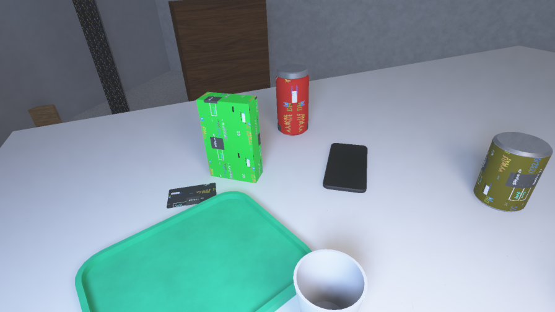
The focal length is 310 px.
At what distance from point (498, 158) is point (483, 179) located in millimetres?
49

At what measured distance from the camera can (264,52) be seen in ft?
8.943

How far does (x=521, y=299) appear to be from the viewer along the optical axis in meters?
0.366

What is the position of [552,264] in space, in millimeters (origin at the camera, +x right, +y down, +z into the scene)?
(363, 143, 406)

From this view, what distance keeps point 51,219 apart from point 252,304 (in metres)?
0.386

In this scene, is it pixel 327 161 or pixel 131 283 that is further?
pixel 327 161

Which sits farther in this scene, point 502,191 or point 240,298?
point 502,191

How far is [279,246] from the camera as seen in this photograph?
0.445 m

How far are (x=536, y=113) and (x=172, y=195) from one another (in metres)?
0.904

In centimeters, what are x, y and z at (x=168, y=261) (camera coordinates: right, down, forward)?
(-15.3, 14.8, 42.9)

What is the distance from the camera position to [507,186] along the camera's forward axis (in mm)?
466

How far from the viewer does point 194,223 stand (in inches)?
19.30

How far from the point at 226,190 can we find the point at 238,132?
11.4cm

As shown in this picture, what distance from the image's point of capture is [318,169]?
61.0 centimetres

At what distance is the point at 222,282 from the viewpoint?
39.7cm

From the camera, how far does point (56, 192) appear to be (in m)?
0.580

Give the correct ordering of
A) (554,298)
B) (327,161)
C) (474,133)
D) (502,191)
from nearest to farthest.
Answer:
(554,298) → (502,191) → (327,161) → (474,133)

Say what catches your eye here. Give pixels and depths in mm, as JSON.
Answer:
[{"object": "box", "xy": [231, 135], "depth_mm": 537}, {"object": "phone", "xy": [346, 168], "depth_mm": 595}, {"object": "tray", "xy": [197, 263], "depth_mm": 424}, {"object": "jar", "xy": [292, 99], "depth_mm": 680}]
